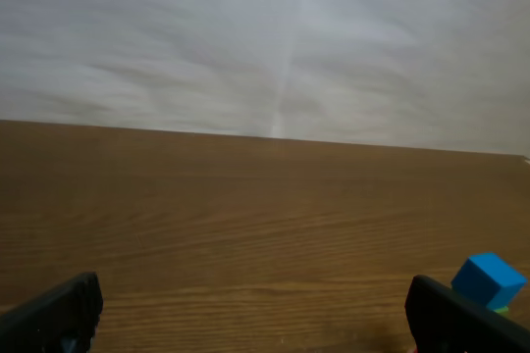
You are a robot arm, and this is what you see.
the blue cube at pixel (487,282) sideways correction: Right by 19.9 centimetres
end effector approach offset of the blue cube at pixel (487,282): 14.8 centimetres
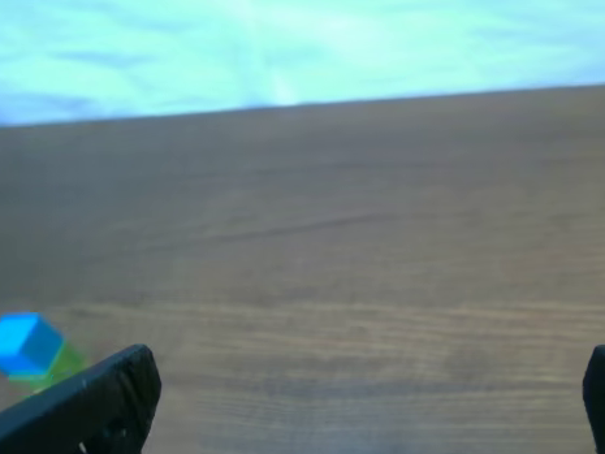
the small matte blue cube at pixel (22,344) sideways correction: Left by 20.7 centimetres
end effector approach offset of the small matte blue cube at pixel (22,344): 11.8 centimetres
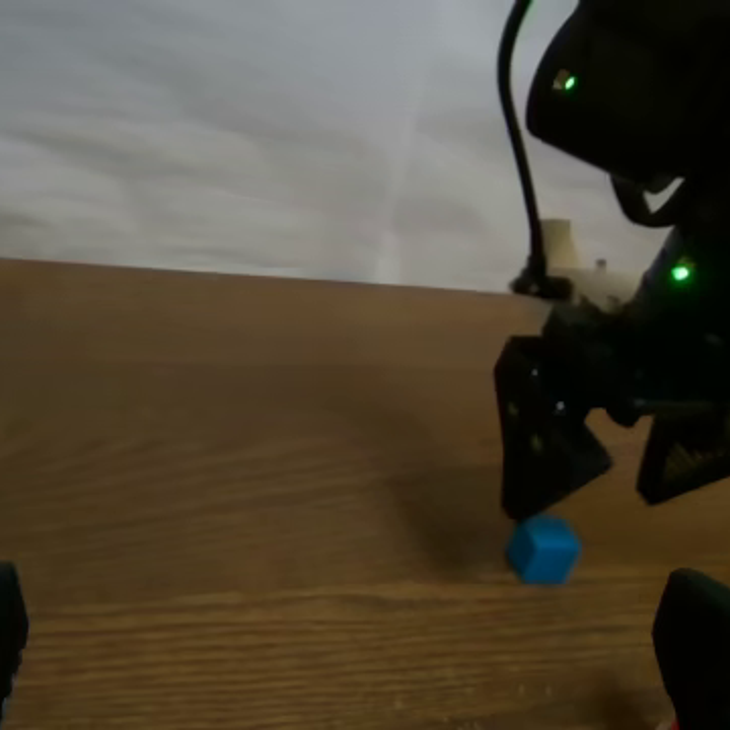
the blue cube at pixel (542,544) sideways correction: Right by 9.8 centimetres
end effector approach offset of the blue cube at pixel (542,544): 20.2 centimetres
